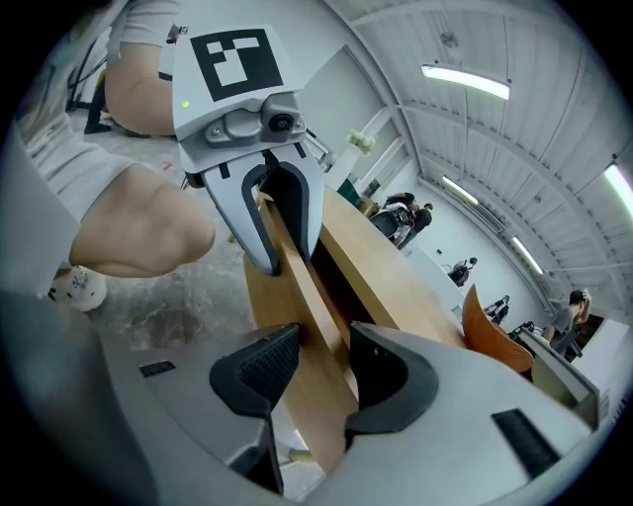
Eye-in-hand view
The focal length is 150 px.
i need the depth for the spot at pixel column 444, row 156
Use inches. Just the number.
108.9
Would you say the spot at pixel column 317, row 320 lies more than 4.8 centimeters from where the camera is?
yes
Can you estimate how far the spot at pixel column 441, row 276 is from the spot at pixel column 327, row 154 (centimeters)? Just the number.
288.3
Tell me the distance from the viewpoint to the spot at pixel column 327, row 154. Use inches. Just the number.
107.2
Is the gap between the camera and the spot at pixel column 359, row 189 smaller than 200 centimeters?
no
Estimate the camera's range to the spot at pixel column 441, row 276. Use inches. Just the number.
48.4
